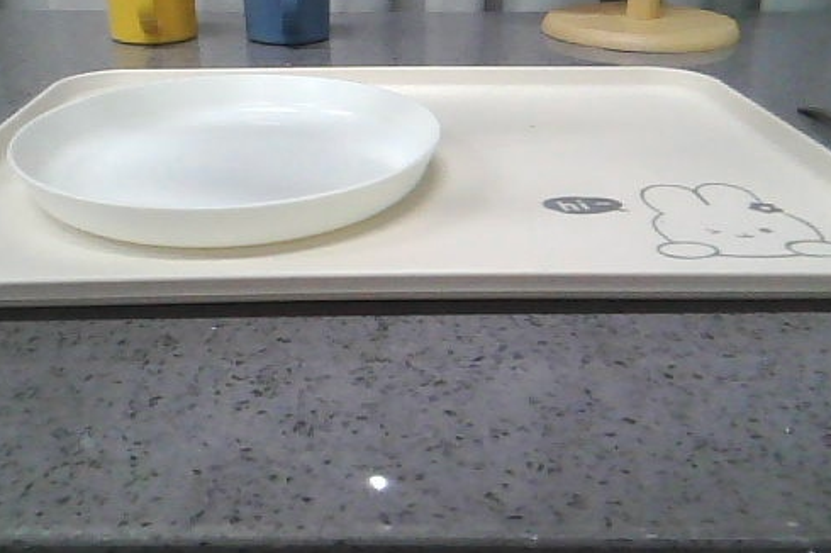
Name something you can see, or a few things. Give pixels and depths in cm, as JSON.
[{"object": "wooden mug tree stand", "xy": [643, 24], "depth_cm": 66.2}]
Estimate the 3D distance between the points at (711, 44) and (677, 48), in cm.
3.1
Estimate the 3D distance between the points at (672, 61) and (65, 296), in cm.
49.6
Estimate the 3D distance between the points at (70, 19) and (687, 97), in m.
0.561
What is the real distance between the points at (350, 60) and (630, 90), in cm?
34.5
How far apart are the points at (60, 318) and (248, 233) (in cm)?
6.8
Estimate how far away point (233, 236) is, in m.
0.294
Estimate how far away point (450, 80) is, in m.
0.501
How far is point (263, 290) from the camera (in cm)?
26.1
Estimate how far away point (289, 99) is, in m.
0.451
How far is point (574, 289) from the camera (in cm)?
26.1
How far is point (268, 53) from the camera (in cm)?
63.7
